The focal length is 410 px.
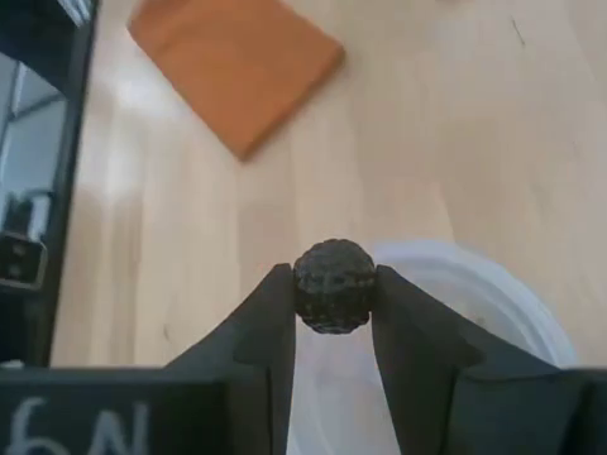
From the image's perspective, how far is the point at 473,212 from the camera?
0.235 metres

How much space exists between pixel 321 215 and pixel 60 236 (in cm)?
25.8

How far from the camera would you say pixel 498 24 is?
0.873 feet

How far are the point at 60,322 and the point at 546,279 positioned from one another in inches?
14.10

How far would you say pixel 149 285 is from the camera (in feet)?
1.030

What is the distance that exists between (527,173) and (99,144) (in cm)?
36.9

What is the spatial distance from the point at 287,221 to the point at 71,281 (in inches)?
8.25

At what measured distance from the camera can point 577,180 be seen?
8.62 inches

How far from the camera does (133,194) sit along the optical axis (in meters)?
0.355

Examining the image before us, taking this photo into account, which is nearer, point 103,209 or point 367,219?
point 367,219

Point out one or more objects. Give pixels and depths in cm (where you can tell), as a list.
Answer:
- dark berry (334, 287): 9.8 cm
- tupperware (483, 303)

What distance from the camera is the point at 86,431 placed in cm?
3.5

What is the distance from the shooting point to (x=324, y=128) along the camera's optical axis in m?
0.295

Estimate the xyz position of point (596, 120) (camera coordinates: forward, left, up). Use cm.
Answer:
(22.5, -15.8, 5.8)

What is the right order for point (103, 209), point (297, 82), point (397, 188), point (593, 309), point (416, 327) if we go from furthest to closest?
point (103, 209), point (297, 82), point (397, 188), point (593, 309), point (416, 327)

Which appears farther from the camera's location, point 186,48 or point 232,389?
point 186,48

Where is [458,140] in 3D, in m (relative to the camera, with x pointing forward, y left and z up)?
(0.252, -0.094, 0.053)

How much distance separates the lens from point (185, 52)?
37.8cm
